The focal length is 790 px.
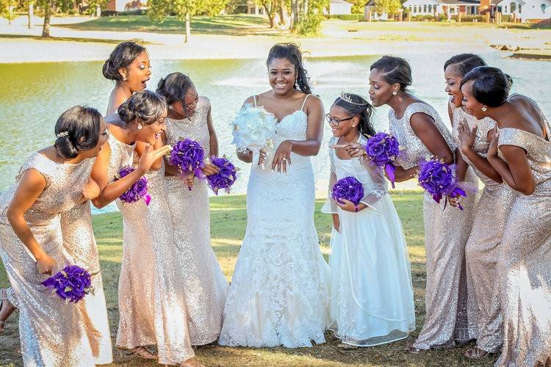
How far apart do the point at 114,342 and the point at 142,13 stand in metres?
65.8

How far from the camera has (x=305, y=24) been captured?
6056 cm

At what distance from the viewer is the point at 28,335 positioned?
5.66 m

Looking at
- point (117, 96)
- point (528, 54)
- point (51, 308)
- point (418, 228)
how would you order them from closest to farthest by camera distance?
point (51, 308) → point (117, 96) → point (418, 228) → point (528, 54)

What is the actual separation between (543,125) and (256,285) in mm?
2848

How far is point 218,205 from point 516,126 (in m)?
10.8

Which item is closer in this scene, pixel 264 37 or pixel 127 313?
pixel 127 313

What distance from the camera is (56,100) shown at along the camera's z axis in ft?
131

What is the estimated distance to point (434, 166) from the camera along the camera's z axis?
6.36 m

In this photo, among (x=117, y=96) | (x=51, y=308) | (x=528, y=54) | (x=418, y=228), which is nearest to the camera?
(x=51, y=308)

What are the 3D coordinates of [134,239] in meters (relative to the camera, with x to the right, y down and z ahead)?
(-1.20, 0.48, 6.74)

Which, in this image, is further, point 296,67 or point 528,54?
point 528,54

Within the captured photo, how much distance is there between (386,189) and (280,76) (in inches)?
56.3

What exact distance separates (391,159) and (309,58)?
44.4 meters

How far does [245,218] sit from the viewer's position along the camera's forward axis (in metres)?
13.8

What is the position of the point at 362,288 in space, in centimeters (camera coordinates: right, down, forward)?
(78, 94, 717)

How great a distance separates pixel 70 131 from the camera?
552cm

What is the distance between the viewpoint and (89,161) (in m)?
5.80

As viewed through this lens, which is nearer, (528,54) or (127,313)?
(127,313)

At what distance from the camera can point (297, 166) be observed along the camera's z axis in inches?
289

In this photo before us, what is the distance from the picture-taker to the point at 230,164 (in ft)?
22.7

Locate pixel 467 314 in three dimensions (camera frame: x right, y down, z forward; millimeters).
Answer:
(1678, 1146, 6945)

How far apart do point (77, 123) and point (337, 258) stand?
9.57 ft
